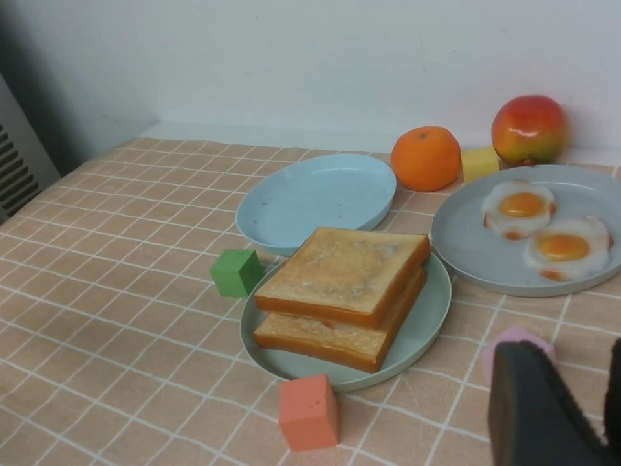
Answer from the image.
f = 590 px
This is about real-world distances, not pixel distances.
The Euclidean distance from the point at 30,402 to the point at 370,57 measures 21 inches.
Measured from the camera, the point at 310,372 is 19 inches away.
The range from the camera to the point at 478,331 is 18 inches.
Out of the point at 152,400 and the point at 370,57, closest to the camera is the point at 152,400.
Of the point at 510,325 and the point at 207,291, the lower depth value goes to the point at 510,325.
